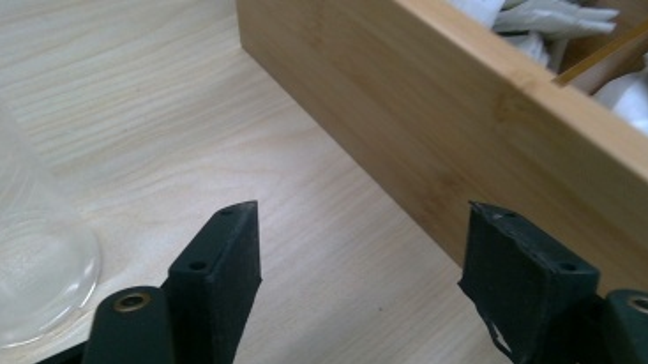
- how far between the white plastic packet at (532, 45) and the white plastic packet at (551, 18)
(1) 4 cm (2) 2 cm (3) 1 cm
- 3
